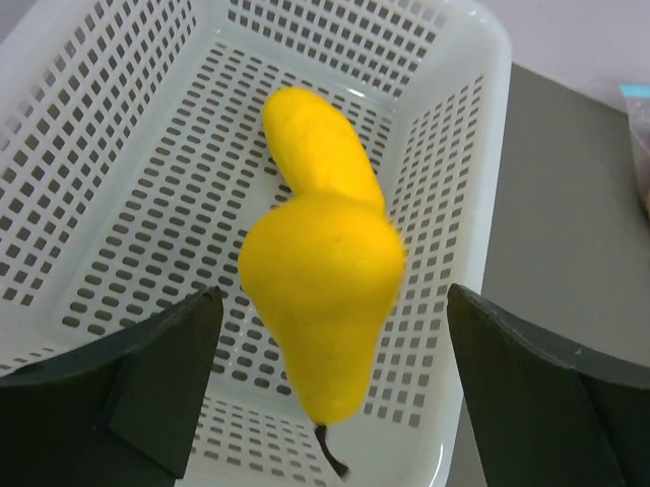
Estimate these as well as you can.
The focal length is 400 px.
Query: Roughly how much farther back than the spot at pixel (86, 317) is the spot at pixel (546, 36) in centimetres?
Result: 17.2cm
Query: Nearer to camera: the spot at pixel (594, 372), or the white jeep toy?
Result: I can't spot any white jeep toy.
